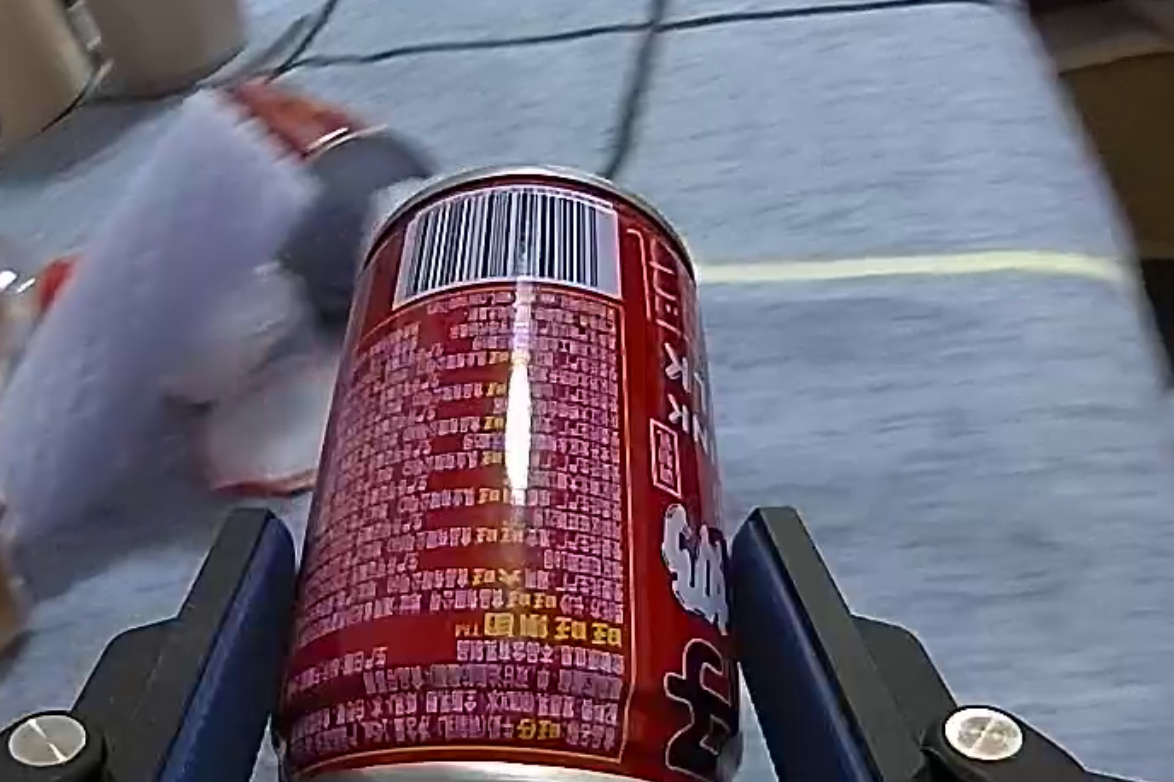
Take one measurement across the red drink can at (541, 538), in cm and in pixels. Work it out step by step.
Physical size ≈ 4.4 cm
Edges: (306, 538), (726, 538)
Size in the image = 726 − 306 = 420 px
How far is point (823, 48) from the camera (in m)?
0.343
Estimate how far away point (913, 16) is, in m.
0.347
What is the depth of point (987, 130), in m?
0.283
